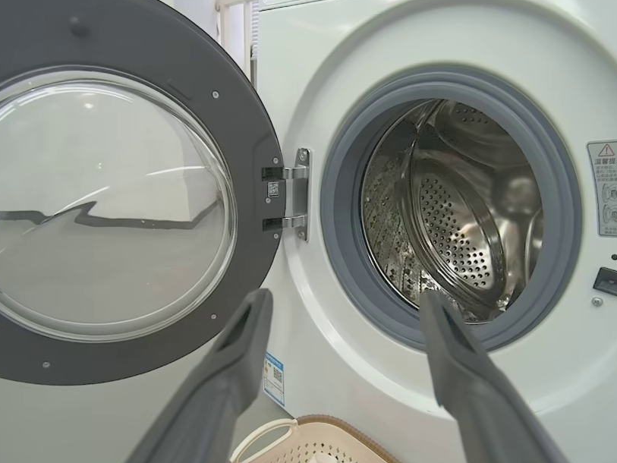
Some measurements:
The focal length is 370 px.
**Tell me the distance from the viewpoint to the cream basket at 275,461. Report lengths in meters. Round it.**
0.58 m.

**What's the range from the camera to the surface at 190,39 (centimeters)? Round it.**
49 cm.

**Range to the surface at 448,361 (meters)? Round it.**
0.08 m.

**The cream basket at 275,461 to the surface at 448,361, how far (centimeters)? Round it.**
62 cm.

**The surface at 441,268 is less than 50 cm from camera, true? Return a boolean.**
False

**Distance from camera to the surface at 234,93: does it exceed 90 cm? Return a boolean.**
False

